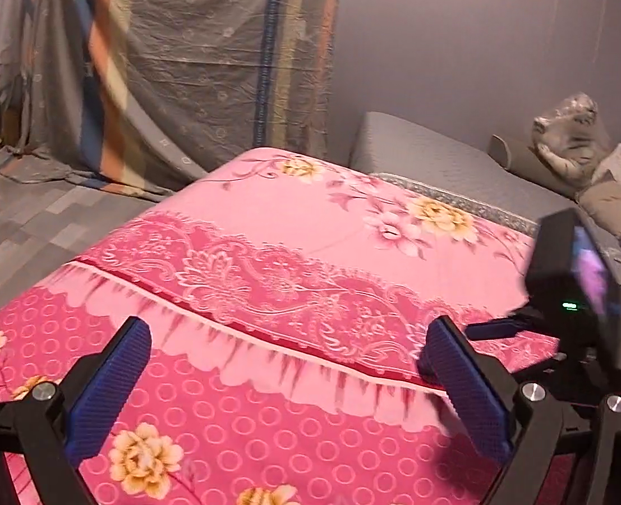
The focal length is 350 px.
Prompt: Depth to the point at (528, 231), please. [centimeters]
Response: 103.6cm

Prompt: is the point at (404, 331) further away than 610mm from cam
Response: no

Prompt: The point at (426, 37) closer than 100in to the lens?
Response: yes

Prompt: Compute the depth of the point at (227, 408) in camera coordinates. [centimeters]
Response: 22.1cm

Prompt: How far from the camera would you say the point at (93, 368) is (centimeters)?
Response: 7.8cm

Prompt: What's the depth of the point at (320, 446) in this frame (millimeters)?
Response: 211mm

